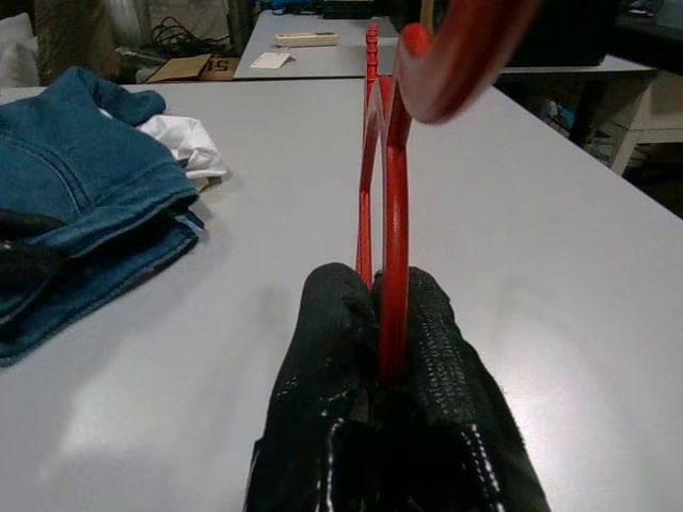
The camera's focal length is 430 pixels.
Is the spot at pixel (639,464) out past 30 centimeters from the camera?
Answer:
Nope
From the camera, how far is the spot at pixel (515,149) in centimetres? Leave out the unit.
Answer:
44.3
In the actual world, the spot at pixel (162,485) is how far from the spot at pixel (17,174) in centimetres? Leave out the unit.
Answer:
21.9
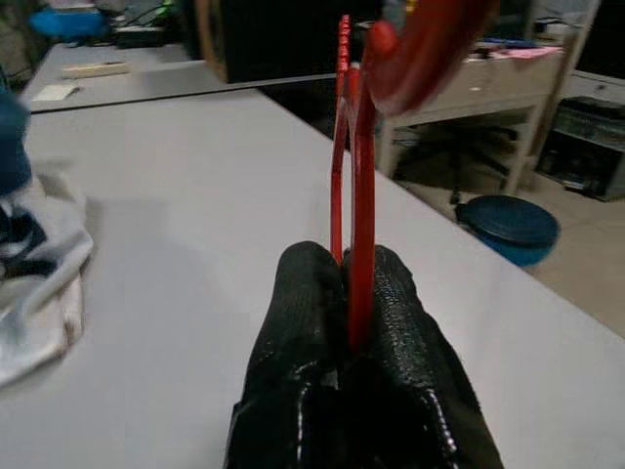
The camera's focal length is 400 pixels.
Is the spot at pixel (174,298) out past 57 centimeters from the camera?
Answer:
Nope
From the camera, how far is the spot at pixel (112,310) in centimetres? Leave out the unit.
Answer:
25.3
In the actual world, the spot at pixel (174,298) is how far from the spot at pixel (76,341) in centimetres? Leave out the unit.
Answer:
5.9
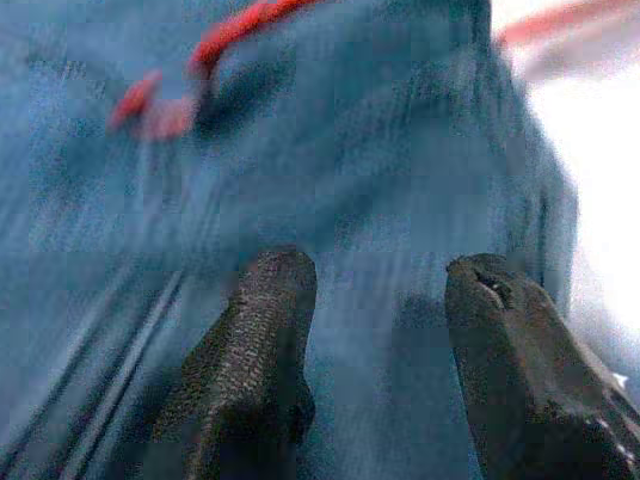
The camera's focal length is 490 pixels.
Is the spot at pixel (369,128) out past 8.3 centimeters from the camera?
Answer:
Yep
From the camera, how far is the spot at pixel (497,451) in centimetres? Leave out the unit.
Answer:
6.9
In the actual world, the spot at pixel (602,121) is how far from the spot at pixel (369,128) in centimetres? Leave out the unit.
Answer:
8.5
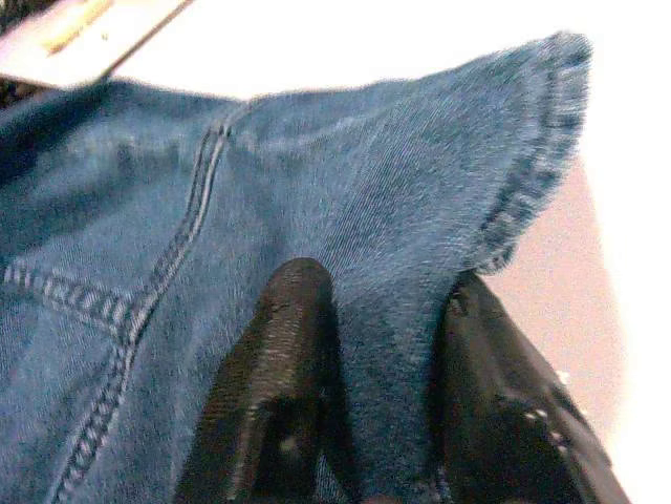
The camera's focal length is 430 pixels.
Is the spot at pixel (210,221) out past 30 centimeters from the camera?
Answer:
Nope
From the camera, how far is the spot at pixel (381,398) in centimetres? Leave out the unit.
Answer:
7.5
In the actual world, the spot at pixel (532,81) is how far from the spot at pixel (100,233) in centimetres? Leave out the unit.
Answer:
15.5
